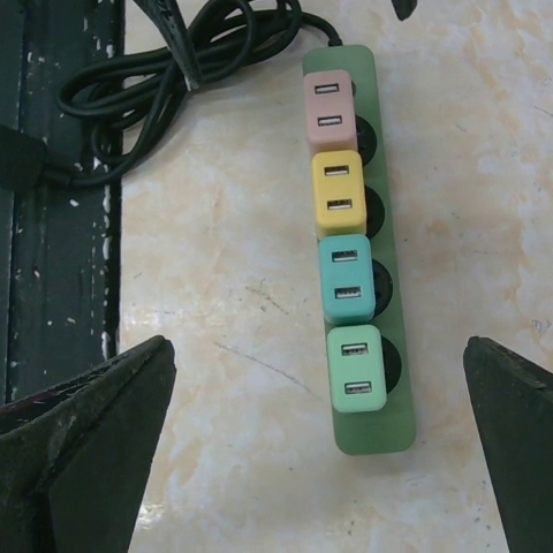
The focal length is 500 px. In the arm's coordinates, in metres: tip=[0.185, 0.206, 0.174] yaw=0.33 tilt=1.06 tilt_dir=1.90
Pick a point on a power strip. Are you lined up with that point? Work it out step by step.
Power strip: at (373, 423)
Spot straight below the gripper: (325, 358)
Gap right in the image ≈ 0.026 m
Gap up in the image ≈ -0.034 m
Image right, in the arm's axes = (cos(yaw), sin(yaw)) = (cos(0.33), sin(0.33)) = (0.946, 0.324)
Image up, in the arm's axes = (-sin(yaw), cos(yaw)) = (-0.324, 0.946)
Move = gap right × image right + gap up × image up = 0.026 × (0.946, 0.324) + (-0.034) × (-0.324, 0.946) = (0.036, -0.024) m
Target = tip + move = (0.185, 0.206) + (0.036, -0.024) = (0.221, 0.182) m
Distance to move = √(0.036² + (-0.024)²) = 0.043 m
Lined up (within 0.02 m)? 0.043 ≥ 0.02, so no
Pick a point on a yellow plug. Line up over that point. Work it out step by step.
Yellow plug: at (336, 166)
Spot straight below the gripper: (325, 358)
Gap right in the image ≈ 0.005 m
Gap up in the image ≈ 0.095 m
Image right, in the arm's axes = (cos(yaw), sin(yaw)) = (cos(0.33), sin(0.33)) = (0.946, 0.324)
Image up, in the arm's axes = (-sin(yaw), cos(yaw)) = (-0.324, 0.946)
Move = gap right × image right + gap up × image up = 0.005 × (0.946, 0.324) + 0.095 × (-0.324, 0.946) = (-0.026, 0.091) m
Target = tip + move = (0.185, 0.206) + (-0.026, 0.091) = (0.159, 0.297) m
Distance to move = √((-0.026)² + 0.091²) = 0.095 m
Already lined up (within 0.02 m)? 0.095 ≥ 0.02, so no
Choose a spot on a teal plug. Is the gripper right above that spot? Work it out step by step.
Teal plug: at (343, 250)
Spot straight below the gripper: (325, 358)
Gap right in the image ≈ 0.008 m
Gap up in the image ≈ 0.051 m
Image right, in the arm's axes = (cos(yaw), sin(yaw)) = (cos(0.33), sin(0.33)) = (0.946, 0.324)
Image up, in the arm's axes = (-sin(yaw), cos(yaw)) = (-0.324, 0.946)
Move = gap right × image right + gap up × image up = 0.008 × (0.946, 0.324) + 0.051 × (-0.324, 0.946) = (-0.009, 0.051) m
Target = tip + move = (0.185, 0.206) + (-0.009, 0.051) = (0.176, 0.257) m
Distance to move = √((-0.009)² + 0.051²) = 0.052 m
Lined up (within 0.02 m)? 0.052 ≥ 0.02, so no
